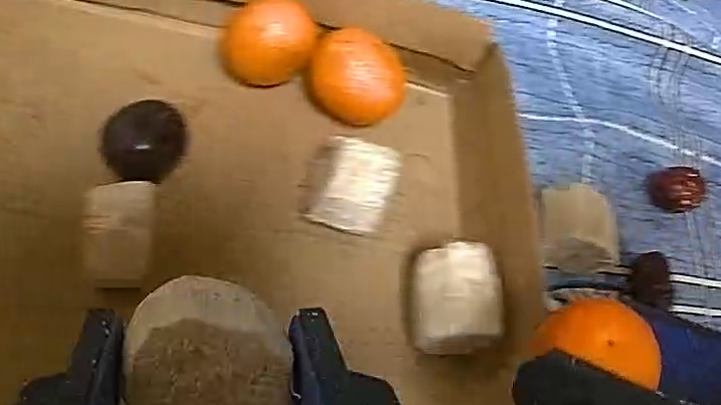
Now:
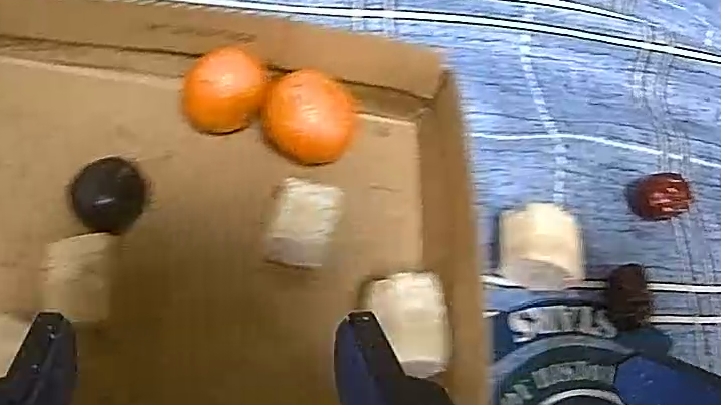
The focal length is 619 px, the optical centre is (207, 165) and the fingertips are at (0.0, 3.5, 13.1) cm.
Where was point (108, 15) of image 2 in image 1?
out of view
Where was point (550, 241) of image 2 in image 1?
[591, 222]
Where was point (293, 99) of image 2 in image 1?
[341, 56]
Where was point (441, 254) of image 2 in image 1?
[483, 228]
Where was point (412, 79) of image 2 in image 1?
[456, 49]
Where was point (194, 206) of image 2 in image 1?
[235, 160]
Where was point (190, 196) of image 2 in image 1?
[230, 149]
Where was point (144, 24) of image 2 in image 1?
out of view
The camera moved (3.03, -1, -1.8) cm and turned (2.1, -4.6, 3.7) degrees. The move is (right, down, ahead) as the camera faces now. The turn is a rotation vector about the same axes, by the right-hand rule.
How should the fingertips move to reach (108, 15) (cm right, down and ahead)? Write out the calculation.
Same point in image 1: out of view, so can't triangulate
Estimated depth ≈ 23.7 cm
Right of the camera ≈ -3.9 cm
Down from the camera ≈ -5.9 cm
From the fingertips = (right, down, depth) − fingertips = (-3.9, -5.9, 23.7) − (0.0, 3.5, 13.1) = (-3.9, -9.4, 10.6) cm
Between the fingers? no
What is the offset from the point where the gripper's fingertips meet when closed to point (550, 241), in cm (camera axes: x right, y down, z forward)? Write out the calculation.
Same point in image 1: (591, 222)
Lens distortion: too large to triangulate
Estimated depth ≈ 19.4 cm
Right of the camera ≈ 12.1 cm
Down from the camera ≈ 2.7 cm
From the fingertips = (right, down, depth) − fingertips = (12.1, 2.7, 19.4) − (0.0, 3.5, 13.1) = (12.1, -0.8, 6.3) cm
Between the fingers? no
